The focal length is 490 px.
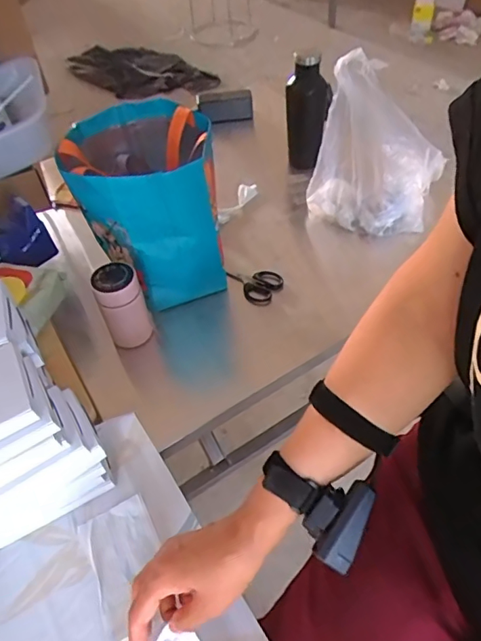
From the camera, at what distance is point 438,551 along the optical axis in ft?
1.42

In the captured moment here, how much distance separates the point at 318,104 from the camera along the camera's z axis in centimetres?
98.0

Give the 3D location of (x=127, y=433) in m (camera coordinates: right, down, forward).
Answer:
(-0.138, 0.139, 0.597)

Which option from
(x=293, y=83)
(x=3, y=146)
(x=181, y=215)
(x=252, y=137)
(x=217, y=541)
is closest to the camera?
(x=217, y=541)

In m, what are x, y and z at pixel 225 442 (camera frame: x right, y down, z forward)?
(-0.027, 0.223, 0.888)

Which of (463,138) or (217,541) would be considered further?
(217,541)

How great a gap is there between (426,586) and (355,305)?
43.9cm

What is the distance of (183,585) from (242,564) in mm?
53

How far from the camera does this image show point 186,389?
0.82 m

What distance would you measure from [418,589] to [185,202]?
526 millimetres

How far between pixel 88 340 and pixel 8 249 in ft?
0.64

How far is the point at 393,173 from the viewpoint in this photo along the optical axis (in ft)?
2.69

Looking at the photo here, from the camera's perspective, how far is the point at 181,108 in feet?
2.33

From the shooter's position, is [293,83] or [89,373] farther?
[293,83]

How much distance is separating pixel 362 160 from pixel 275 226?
0.20 m

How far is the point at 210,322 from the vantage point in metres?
0.82

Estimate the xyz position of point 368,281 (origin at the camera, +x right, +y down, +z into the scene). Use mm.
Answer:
(214, -65, 811)

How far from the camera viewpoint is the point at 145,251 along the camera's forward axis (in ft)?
2.36

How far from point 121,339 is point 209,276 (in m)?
0.17

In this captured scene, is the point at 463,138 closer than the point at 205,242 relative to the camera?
Yes

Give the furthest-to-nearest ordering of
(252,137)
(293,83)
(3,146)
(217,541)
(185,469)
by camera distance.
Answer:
(252,137) → (185,469) → (293,83) → (3,146) → (217,541)

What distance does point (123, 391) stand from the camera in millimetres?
852

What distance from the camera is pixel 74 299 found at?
839 millimetres
